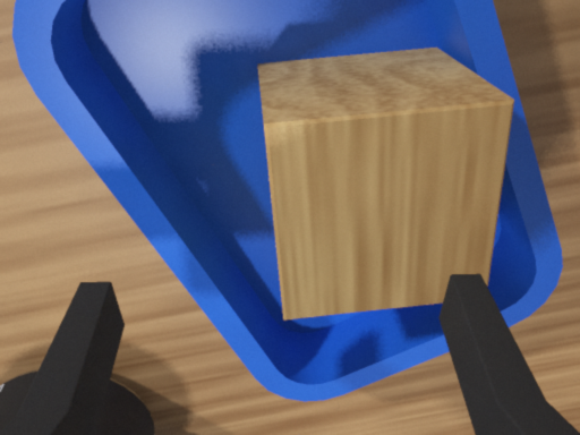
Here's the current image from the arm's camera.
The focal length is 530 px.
range delta the point at column 273, row 339 minus the block at pixel column 381, row 177 - 3 inches
range delta the tray at pixel column 207, row 168 minus the point at column 279, row 220 - 2 inches
farther of the point at column 53, row 47 and the point at column 542, row 236 - the point at column 542, row 236
distance the block at pixel column 381, row 177 to the point at column 50, row 295 - 5 inches
